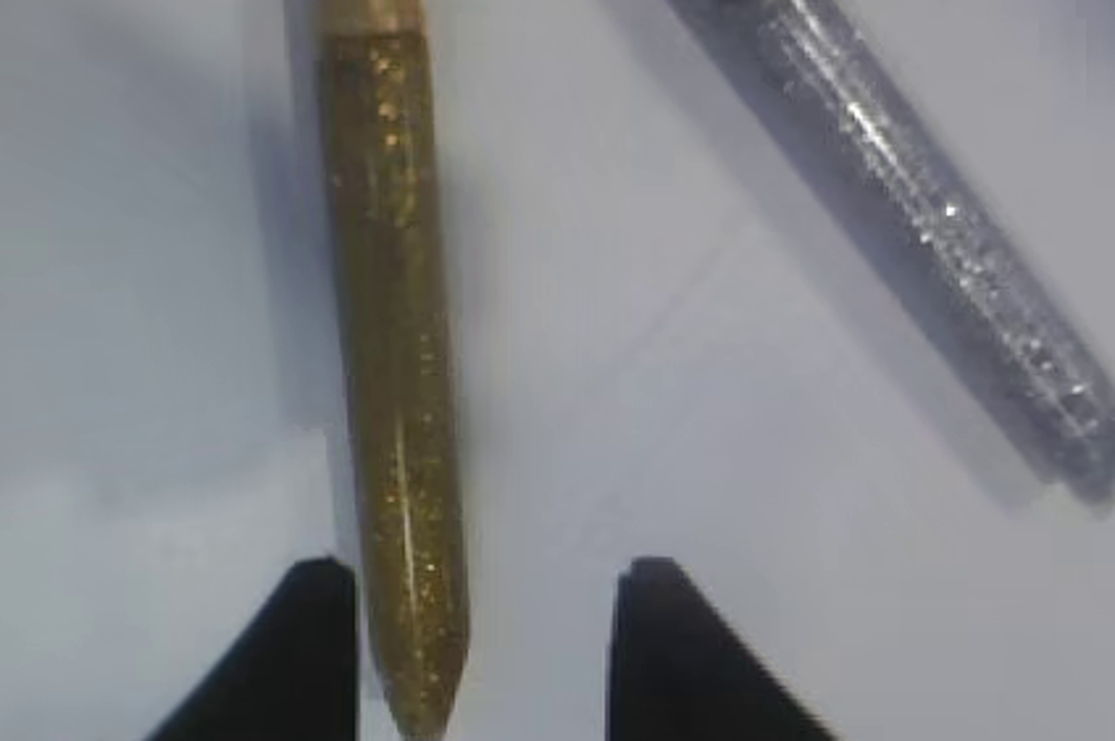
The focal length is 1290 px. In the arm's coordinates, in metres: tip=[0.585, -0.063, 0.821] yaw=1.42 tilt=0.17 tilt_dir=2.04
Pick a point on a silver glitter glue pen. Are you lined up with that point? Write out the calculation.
Silver glitter glue pen: at (858, 145)
Going straight down, the gripper lands at: (433, 456)
Error right in the picture ~ 0.057 m
Error up in the picture ~ 0.039 m
Picture right, in the arm's axes = (cos(yaw), sin(yaw)) = (cos(1.42), sin(1.42)) = (0.150, 0.989)
Picture up, in the arm's axes = (-sin(yaw), cos(yaw)) = (-0.989, 0.150)
Move = error right * picture right + error up * picture up = 0.057 * (0.150, 0.989) + 0.039 * (-0.989, 0.150) = (-0.030, 0.062) m
New position = tip + move = (0.585, -0.063) + (-0.030, 0.062) = (0.555, -0.001) m
Length of the move = sqrt((-0.030)**2 + 0.062**2) = 0.069 m
Lined up (within 0.02 m)? 0.069 >= 0.02, so no
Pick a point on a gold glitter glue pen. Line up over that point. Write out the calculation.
Gold glitter glue pen: at (393, 253)
Going straight down, the gripper lands at: (433, 456)
Error right in the picture ~ -0.005 m
Error up in the picture ~ 0.027 m
Picture right, in the arm's axes = (cos(yaw), sin(yaw)) = (cos(1.42), sin(1.42)) = (0.150, 0.989)
Picture up, in the arm's axes = (-sin(yaw), cos(yaw)) = (-0.989, 0.150)
Move = error right * picture right + error up * picture up = -0.005 * (0.150, 0.989) + 0.027 * (-0.989, 0.150) = (-0.027, -0.001) m
New position = tip + move = (0.585, -0.063) + (-0.027, -0.001) = (0.558, -0.064) m
Length of the move = sqrt((-0.027)**2 + (-0.001)**2) = 0.027 m
Lined up to begin with (within 0.02 m)? 0.027 >= 0.02, so no
